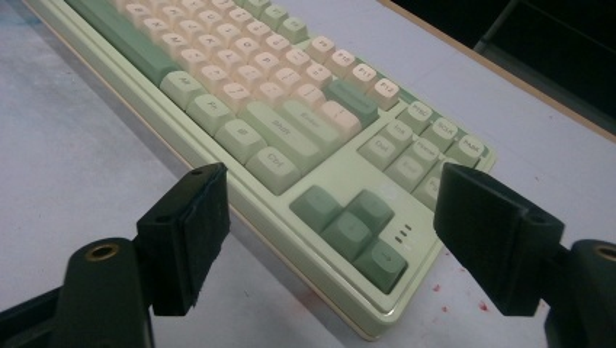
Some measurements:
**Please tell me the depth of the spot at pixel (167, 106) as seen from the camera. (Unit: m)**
0.167

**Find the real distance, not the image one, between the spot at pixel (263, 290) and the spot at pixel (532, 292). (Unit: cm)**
10.3

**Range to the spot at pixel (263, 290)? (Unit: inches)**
5.6

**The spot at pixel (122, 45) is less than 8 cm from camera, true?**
no

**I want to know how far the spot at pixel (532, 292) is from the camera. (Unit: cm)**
7.1

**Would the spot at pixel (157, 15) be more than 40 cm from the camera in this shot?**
no

